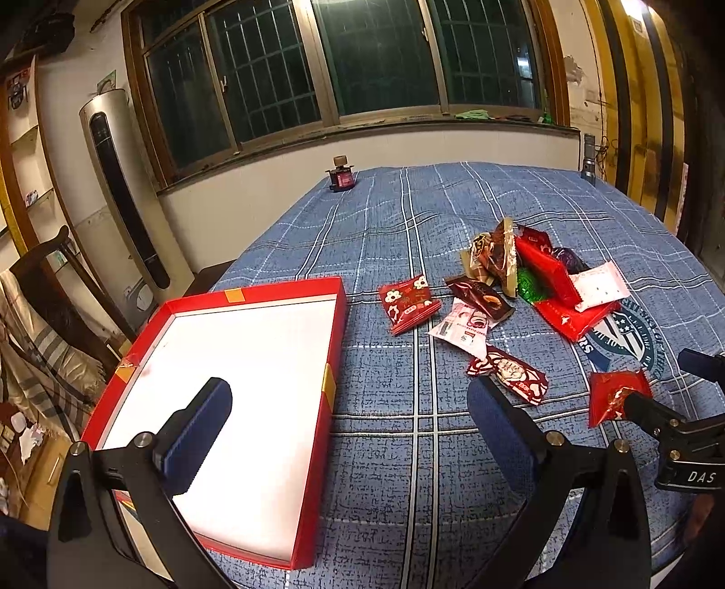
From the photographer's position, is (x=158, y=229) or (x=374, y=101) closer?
(x=374, y=101)

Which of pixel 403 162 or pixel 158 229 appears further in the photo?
pixel 158 229

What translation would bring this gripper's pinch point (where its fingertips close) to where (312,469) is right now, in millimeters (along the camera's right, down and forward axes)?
(-21, 66, 11)

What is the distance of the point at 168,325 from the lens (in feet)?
1.090

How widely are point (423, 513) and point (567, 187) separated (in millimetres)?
597

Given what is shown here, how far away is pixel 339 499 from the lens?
0.149 metres

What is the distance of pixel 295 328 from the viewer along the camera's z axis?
28.1 centimetres

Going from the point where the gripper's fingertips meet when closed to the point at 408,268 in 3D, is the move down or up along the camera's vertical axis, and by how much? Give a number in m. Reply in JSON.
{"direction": "up", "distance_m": 0.072}

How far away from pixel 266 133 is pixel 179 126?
69.1cm

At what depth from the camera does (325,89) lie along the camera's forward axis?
4.032ft

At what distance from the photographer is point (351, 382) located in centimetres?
22.9

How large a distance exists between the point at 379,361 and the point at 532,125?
4.988 feet

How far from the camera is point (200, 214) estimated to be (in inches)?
67.58

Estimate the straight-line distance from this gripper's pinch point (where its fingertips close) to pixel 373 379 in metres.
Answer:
0.107

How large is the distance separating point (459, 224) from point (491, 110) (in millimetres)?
1312

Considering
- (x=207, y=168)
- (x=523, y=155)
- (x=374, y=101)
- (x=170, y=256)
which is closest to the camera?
(x=523, y=155)

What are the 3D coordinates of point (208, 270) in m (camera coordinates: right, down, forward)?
(-0.638, -0.122, 1.152)

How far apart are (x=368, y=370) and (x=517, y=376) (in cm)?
12.6

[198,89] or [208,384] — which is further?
[198,89]

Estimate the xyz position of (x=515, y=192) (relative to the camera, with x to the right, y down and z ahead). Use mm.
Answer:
(292, -184, 402)

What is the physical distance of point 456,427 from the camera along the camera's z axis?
177 mm

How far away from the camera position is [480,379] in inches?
3.90

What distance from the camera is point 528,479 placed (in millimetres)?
54

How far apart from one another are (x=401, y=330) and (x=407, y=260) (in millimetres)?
137

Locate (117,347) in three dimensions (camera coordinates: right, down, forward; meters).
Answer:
(-1.653, 0.354, 1.463)

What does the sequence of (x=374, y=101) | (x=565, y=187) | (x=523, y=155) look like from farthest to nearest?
(x=374, y=101)
(x=523, y=155)
(x=565, y=187)

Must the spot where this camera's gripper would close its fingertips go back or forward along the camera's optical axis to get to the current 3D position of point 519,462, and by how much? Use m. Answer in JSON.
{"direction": "back", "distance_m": 0.069}
